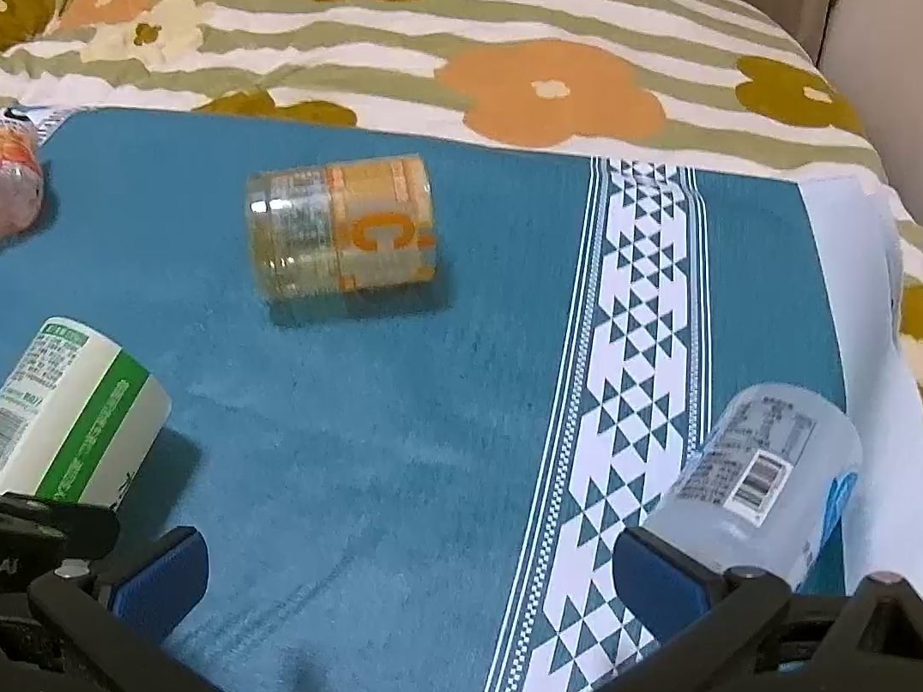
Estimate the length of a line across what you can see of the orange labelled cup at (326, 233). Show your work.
True size: about 7.8 cm
Endpoints: (247, 244), (433, 220)
Apparent size = sqrt((433 - 247)^2 + (244 - 220)^2) = 188 px
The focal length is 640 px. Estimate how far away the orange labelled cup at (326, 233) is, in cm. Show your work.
Distance = focal length * true size / apparent size = 640 * 7.8 / 188 = 26.6 cm
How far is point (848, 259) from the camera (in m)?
0.286
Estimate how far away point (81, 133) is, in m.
0.402
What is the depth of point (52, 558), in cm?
13.7
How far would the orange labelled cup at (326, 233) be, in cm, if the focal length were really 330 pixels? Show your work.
Distance = focal length * true size / apparent size = 330 * 7.8 / 188 = 13.7 cm
